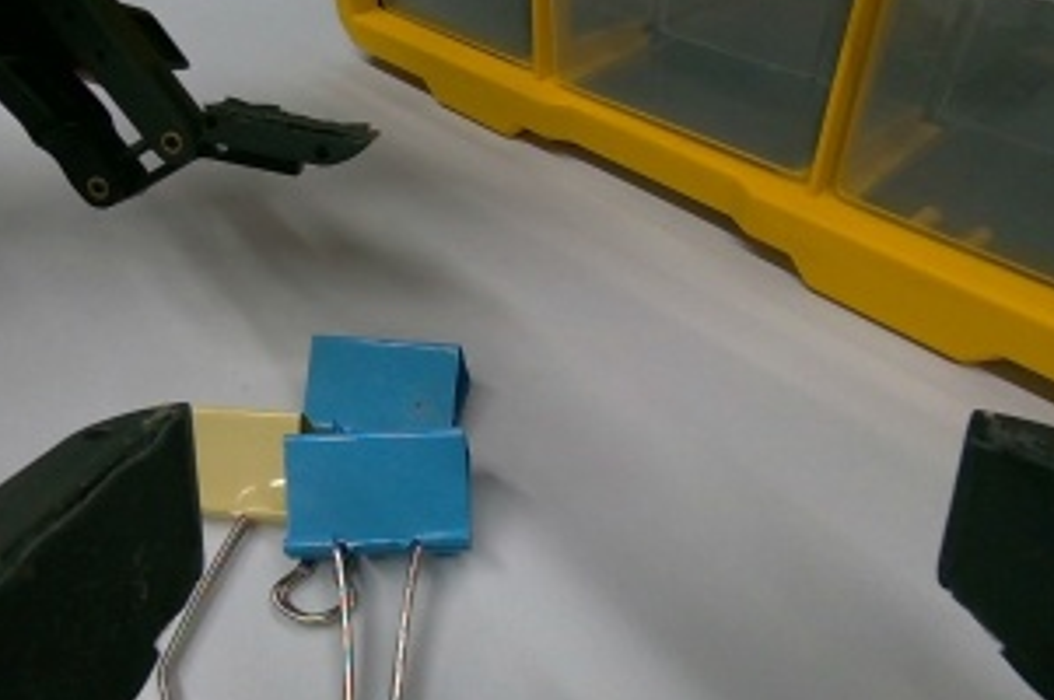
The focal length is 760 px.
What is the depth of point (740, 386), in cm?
20.8
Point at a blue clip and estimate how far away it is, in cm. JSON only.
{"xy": [386, 386], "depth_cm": 19.9}
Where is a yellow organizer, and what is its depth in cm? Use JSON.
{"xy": [943, 117], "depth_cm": 19.0}
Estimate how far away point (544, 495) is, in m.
0.188
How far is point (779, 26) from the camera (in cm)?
21.1
